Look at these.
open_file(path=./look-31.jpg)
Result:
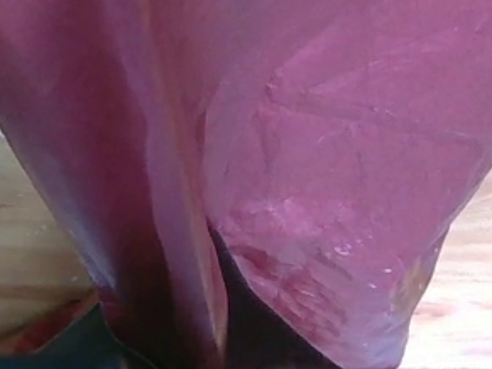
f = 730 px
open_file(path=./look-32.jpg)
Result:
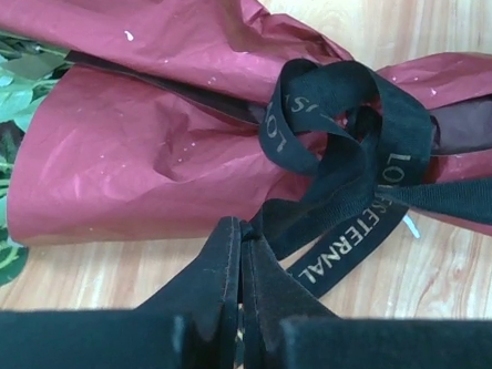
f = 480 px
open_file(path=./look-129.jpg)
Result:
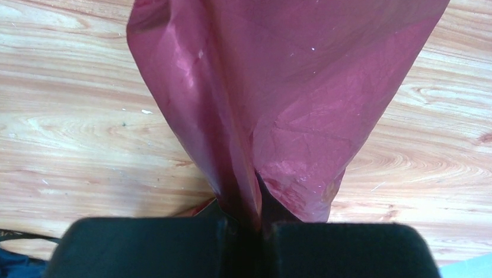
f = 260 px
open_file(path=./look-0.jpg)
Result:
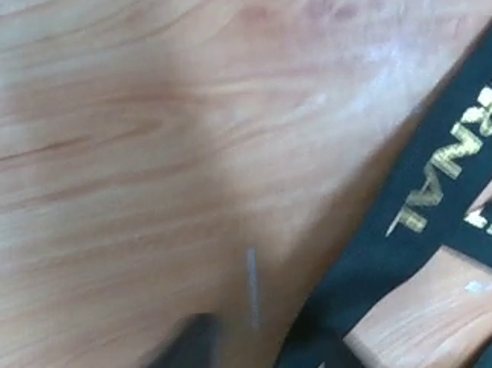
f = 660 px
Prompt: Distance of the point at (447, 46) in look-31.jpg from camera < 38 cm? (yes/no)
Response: yes

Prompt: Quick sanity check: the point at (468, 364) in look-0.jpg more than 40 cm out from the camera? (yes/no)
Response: no

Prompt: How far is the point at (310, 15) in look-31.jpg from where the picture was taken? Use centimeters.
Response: The depth of the point at (310, 15) in look-31.jpg is 15.5 cm.

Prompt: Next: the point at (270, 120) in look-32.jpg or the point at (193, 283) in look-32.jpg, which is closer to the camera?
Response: Looking at the point at (270, 120) in look-32.jpg and the point at (193, 283) in look-32.jpg, the camera sits closer to the point at (193, 283) in look-32.jpg.

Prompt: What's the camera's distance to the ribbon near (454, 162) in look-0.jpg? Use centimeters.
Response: The depth of the ribbon near (454, 162) in look-0.jpg is 14.0 cm.

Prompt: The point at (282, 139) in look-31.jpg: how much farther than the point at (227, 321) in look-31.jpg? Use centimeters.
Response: How much farther the point at (282, 139) in look-31.jpg is than the point at (227, 321) in look-31.jpg from the camera: 8.3 cm.

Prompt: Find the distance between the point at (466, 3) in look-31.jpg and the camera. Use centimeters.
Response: The camera depth at the point at (466, 3) in look-31.jpg is 15.6 cm.

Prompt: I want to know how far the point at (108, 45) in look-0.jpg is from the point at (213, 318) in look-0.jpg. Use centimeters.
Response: As the crow flies, the point at (108, 45) in look-0.jpg to the point at (213, 318) in look-0.jpg is 6.4 cm.

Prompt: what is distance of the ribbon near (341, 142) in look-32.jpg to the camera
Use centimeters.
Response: The camera's distance to the ribbon near (341, 142) in look-32.jpg comes out to 20.6 cm.

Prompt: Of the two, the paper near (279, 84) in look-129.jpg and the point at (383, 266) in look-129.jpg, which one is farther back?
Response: Ranking the paper near (279, 84) in look-129.jpg and the point at (383, 266) in look-129.jpg by depth, the farther comes out as the paper near (279, 84) in look-129.jpg.

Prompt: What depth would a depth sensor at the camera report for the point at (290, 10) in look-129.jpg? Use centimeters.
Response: The camera depth at the point at (290, 10) in look-129.jpg is 12.4 cm.

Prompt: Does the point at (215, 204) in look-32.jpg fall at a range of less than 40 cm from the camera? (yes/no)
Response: yes

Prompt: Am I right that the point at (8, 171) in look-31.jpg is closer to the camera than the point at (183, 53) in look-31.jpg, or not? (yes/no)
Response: no

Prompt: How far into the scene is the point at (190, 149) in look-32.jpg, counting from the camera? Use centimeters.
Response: The z-distance from the camera to the point at (190, 149) in look-32.jpg is 23.2 cm.

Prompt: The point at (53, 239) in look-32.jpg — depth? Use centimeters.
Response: By my estimate, the point at (53, 239) in look-32.jpg is 24.8 cm from the camera.

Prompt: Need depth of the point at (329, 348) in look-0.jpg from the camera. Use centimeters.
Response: The camera's distance to the point at (329, 348) in look-0.jpg comes out to 12.1 cm.

